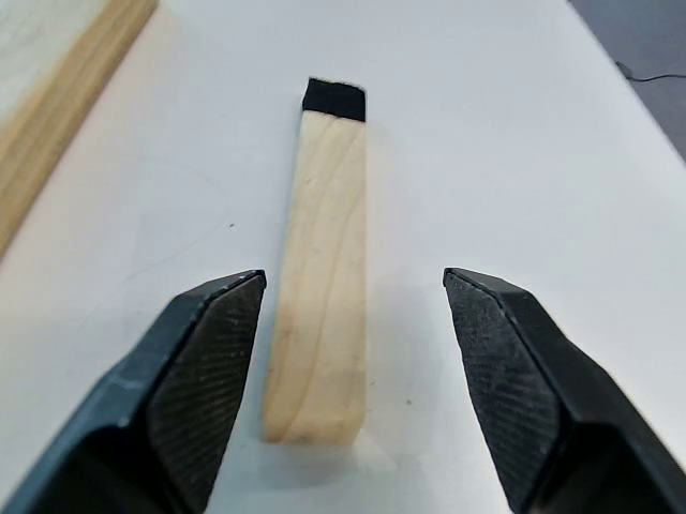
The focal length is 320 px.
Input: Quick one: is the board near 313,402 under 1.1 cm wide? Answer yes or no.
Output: No
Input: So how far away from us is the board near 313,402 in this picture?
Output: ~0.087 m
